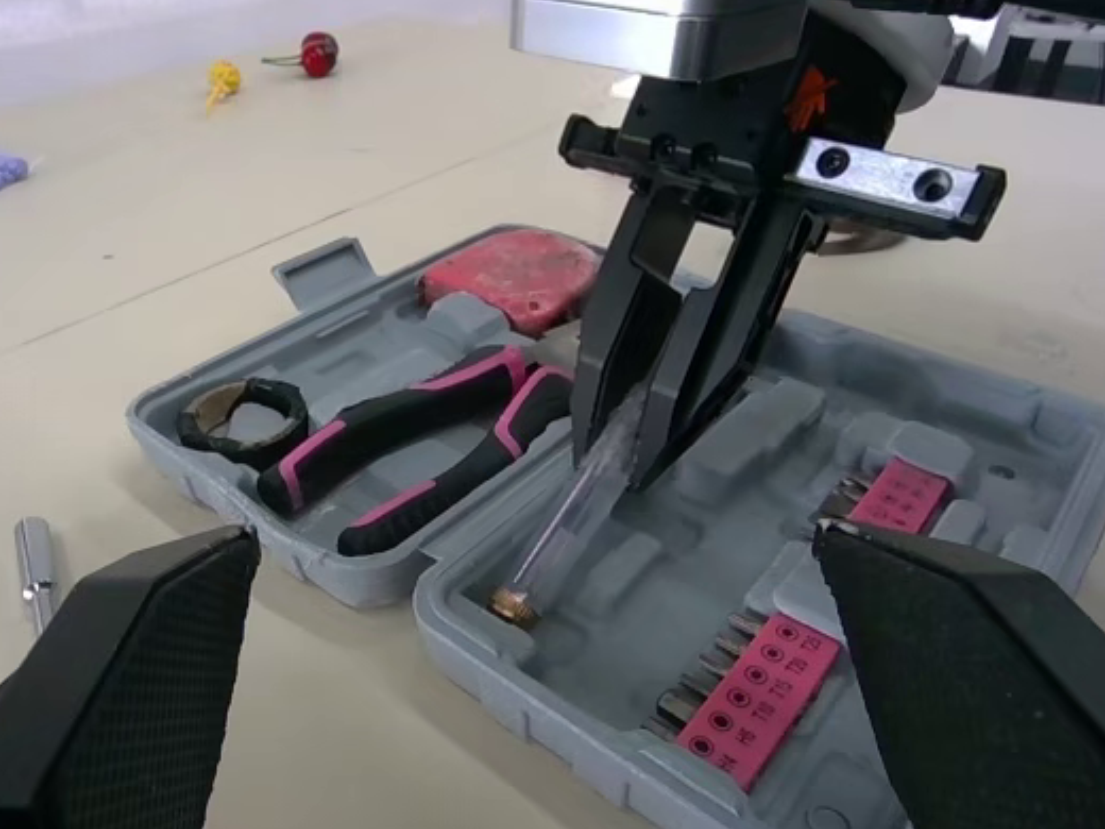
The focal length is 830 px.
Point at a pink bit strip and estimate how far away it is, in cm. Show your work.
Position in the image: (763, 694)
Endpoints: (728, 673), (797, 720)
Apparent span = √((797 − 728)² + (720 − 673)²) = 83 px
Actual span ≈ 1.7 cm
Distance = focal length × actual span / apparent span = 830 × 1.7 / 83 = 17.0 cm
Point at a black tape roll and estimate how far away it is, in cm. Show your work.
Position in the image: (211, 411)
Endpoints: (177, 424), (309, 424)
Apparent span = 309 − 177 = 132 px
Actual span ≈ 4.4 cm
Distance = focal length × actual span / apparent span = 830 × 4.4 / 132 = 27.7 cm
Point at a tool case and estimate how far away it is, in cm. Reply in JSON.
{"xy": [840, 404], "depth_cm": 27.4}
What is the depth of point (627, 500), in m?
0.235
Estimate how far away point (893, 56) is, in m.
0.168
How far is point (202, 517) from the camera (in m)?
0.252
